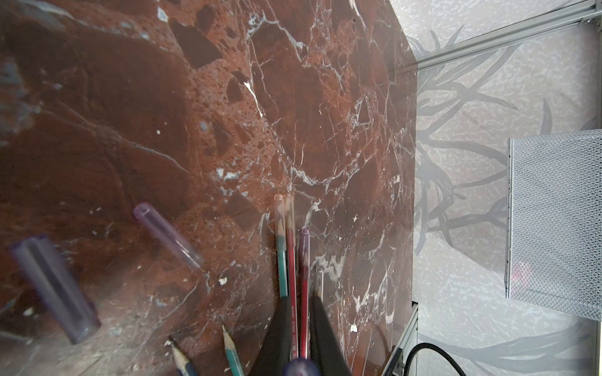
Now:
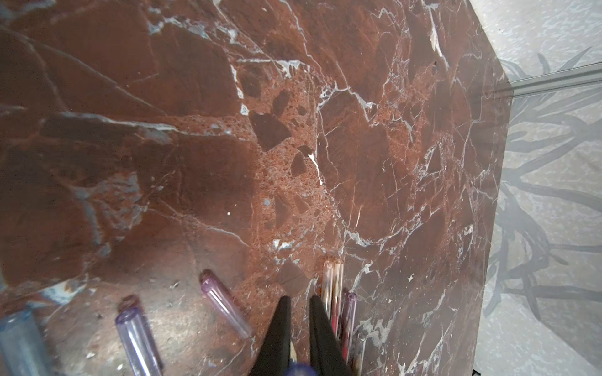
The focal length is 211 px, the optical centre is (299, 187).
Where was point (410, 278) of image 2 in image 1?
[355, 218]
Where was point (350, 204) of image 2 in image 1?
[293, 141]
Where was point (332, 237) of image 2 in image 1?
[279, 172]
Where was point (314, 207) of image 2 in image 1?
[256, 139]
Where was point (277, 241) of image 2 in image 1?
[220, 170]
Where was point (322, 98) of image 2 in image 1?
[251, 25]
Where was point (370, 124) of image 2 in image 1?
[302, 64]
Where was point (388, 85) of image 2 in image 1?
[315, 30]
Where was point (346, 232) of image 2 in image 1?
[292, 169]
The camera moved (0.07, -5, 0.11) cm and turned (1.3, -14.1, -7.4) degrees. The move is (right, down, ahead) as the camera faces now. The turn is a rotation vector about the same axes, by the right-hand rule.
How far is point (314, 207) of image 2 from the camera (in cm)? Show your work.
In image 1: (256, 139)
Lens distortion: small
Without the rotation = (256, 139) rotated by (-1.3, 14.1, 7.4) degrees = (315, 143)
Shift in y = 143 − 207 = -64 px
Pixels from centre = 143 − 187 = -44 px
Depth = (focal length × move down − pixels from centre × move ahead) / shift = (211 × (-5) − (-44) × 0.11) / (-64) = (-1055 − (-4.84)) / (-64) = -1050.16 / (-64) = 16.4 cm
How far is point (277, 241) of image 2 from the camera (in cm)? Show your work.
In image 1: (220, 170)
Lens distortion: small
Without the rotation = (220, 170) rotated by (-1.3, 14.1, 7.4) degrees = (278, 169)
Shift in y = 169 − 241 = -72 px
Pixels from centre = 169 − 187 = -18 px
Depth = (focal length × move down − pixels from centre × move ahead) / shift = (211 × (-5) − (-18) × 0.11) / (-72) = (-1055 − (-1.98)) / (-72) = -1053.02 / (-72) = 14.6 cm
